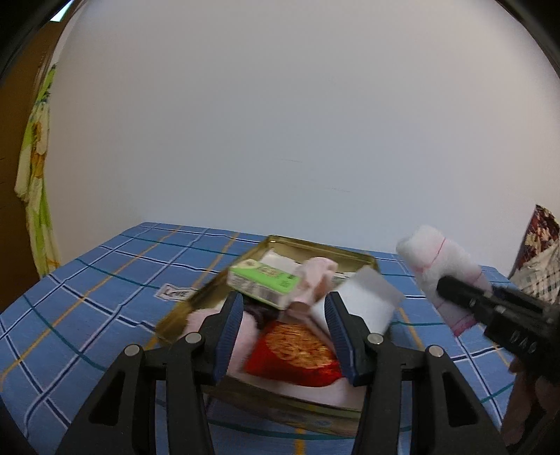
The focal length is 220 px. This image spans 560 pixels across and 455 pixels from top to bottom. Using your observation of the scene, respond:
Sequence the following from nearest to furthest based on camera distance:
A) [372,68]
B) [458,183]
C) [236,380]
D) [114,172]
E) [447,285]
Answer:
[236,380]
[447,285]
[372,68]
[458,183]
[114,172]

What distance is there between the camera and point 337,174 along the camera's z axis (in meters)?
0.445

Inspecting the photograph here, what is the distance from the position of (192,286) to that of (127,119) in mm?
521

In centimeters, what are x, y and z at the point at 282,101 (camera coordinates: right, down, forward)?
(0.1, -29.9, 39.7)

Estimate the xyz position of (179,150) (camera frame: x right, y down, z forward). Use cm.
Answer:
(-25.0, -21.6, 44.9)

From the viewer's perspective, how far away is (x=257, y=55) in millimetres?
356

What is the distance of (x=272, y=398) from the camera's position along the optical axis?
108 millimetres

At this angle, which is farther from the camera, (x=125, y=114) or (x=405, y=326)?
(x=125, y=114)

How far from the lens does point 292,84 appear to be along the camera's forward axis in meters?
0.380

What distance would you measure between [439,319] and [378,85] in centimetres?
48.5

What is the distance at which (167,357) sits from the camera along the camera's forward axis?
0.206ft

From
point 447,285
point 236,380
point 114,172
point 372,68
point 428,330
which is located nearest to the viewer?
point 236,380

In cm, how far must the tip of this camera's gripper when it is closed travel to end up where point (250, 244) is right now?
35.0

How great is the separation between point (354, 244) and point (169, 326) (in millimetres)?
441

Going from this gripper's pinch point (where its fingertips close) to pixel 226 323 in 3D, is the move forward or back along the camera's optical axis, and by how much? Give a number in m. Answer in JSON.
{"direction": "back", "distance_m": 0.039}

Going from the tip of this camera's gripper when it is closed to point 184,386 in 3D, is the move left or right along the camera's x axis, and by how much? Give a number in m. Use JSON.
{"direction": "left", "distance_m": 0.030}

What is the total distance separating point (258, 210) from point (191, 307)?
0.336m

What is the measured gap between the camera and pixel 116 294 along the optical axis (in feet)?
0.789

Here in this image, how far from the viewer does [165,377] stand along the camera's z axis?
62 millimetres

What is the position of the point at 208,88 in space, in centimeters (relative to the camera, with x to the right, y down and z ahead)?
(-17.1, -35.3, 39.1)

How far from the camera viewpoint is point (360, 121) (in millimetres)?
397

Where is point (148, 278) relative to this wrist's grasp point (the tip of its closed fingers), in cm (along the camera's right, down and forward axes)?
(-21.3, 2.7, 16.4)

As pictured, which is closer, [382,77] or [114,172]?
[382,77]

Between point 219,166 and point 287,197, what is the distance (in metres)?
0.172

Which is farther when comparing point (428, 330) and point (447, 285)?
point (428, 330)

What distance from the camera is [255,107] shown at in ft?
1.330

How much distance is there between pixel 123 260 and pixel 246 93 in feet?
1.419
